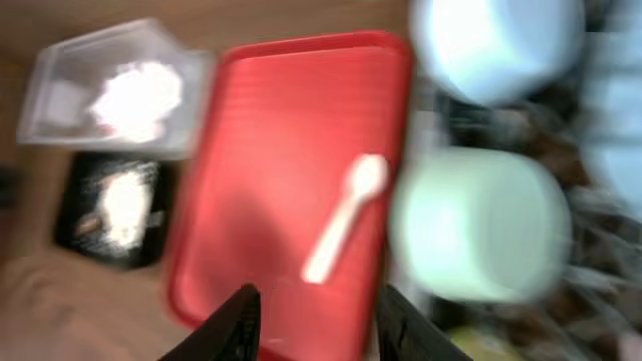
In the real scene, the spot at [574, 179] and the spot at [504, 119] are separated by 7.6 cm, point to point.
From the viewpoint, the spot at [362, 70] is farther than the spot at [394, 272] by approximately 6.2 cm.
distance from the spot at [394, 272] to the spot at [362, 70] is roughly 23.9 cm
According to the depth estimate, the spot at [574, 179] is 27.0 cm from the camera.
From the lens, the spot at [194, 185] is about 48.9 cm away.
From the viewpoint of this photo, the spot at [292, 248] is 39.6 cm away.
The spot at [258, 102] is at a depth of 46.8 cm.
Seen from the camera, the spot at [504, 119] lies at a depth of 30.2 cm.
